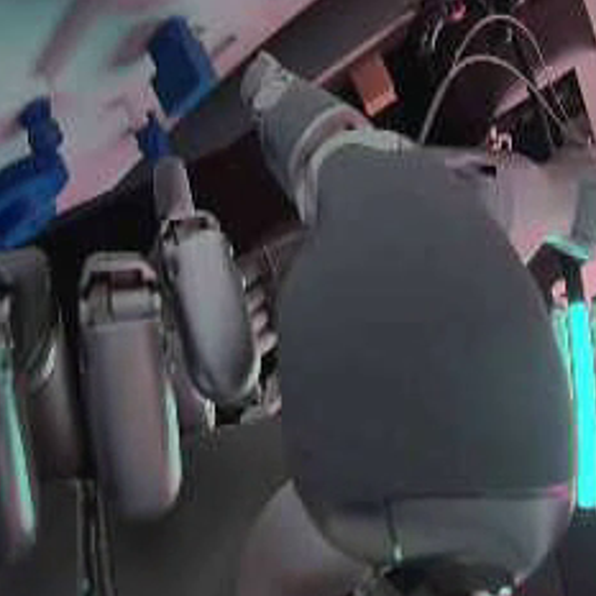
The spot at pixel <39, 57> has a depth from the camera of 8 cm.
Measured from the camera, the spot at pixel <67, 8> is 7 cm away.
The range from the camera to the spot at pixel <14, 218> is 14 cm.
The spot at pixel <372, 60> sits 182 cm from the camera.
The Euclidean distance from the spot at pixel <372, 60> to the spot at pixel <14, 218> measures 209 cm.
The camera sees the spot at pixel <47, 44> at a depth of 8 cm.
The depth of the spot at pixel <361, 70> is 185 cm.
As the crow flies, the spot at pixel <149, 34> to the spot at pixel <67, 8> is 5 cm.
